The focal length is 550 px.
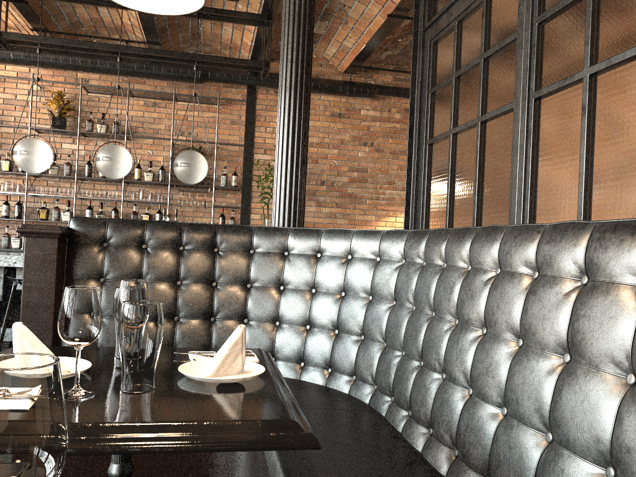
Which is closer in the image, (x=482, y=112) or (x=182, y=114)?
(x=482, y=112)

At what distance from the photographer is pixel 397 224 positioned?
7649mm

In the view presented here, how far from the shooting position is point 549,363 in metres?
1.23

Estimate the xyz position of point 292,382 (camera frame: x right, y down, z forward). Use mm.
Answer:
(-115, 643, 2452)

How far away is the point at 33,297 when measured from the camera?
2.49 metres

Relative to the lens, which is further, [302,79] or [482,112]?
[302,79]

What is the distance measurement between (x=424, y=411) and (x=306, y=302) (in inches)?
39.3

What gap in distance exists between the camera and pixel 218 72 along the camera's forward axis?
691 centimetres

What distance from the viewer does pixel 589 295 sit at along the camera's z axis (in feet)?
3.78

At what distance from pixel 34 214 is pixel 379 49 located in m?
4.87

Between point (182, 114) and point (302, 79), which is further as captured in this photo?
point (182, 114)

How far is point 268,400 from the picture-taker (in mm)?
1275

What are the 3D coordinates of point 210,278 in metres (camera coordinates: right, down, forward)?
(-0.54, 0.20, 2.74)

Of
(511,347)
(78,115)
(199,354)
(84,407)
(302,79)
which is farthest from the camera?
(78,115)

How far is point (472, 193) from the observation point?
2.71m

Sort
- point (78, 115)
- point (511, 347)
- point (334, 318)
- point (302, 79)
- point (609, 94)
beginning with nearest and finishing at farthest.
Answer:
point (511, 347), point (609, 94), point (334, 318), point (302, 79), point (78, 115)

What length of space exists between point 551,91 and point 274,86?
212 inches

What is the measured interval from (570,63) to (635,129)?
0.45 meters

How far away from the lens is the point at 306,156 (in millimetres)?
3368

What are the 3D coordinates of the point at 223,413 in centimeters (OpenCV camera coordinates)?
(-20, 37, 116)

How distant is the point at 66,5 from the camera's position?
613 cm

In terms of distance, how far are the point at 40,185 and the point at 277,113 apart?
5022 millimetres

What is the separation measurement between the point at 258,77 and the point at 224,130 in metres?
0.95
